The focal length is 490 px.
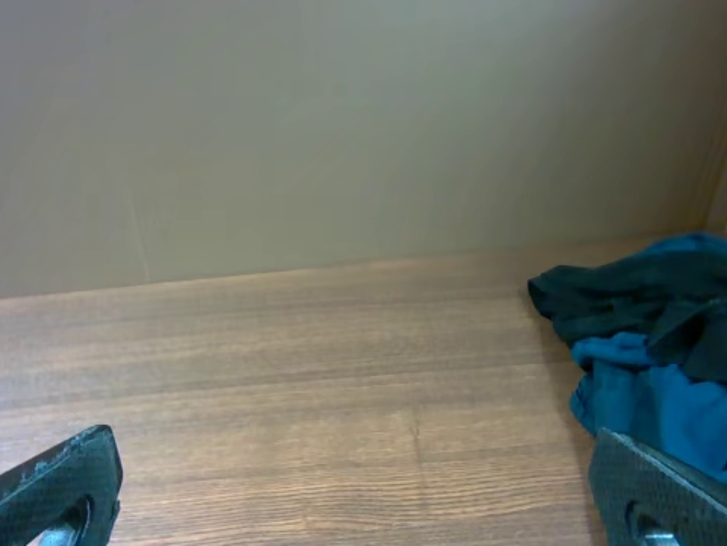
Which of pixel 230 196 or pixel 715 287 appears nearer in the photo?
pixel 715 287

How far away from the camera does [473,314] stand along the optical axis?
0.503m

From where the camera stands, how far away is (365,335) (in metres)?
0.482

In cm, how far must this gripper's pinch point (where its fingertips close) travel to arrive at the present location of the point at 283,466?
27.1

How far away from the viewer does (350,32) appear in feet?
1.664

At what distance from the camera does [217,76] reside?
0.514 metres

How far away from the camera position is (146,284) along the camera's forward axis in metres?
0.622

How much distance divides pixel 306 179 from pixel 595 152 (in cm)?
35.6

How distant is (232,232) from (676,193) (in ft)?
1.889

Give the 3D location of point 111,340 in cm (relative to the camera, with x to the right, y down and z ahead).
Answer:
(-26.0, 7.0, 50.6)

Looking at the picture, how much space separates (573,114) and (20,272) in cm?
69.4

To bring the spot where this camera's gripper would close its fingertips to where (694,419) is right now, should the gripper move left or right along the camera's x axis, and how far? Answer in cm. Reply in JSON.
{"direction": "right", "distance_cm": 18.5}

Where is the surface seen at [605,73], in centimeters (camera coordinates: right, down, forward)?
(27.6, -22.8, 55.5)

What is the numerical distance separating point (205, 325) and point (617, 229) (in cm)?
53.8

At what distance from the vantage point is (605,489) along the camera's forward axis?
90 millimetres

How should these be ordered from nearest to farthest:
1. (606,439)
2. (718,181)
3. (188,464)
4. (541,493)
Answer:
1. (606,439)
2. (541,493)
3. (188,464)
4. (718,181)

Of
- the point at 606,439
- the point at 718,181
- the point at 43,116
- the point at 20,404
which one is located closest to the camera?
the point at 606,439

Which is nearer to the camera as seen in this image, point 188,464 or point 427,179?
point 188,464

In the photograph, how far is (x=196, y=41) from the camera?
19.52 inches

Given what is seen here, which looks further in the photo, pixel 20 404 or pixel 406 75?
pixel 406 75

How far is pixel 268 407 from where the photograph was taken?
0.398m

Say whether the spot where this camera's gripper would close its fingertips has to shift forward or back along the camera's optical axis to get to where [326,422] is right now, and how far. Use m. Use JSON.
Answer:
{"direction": "forward", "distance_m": 0.282}

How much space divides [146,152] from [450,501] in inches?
18.53

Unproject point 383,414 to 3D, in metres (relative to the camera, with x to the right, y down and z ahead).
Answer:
(0.016, 0.109, 0.379)

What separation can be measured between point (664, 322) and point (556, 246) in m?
0.319

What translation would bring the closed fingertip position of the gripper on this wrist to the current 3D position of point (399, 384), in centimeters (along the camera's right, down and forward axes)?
(3.0, 5.9, 31.8)

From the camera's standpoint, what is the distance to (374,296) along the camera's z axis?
0.555 meters
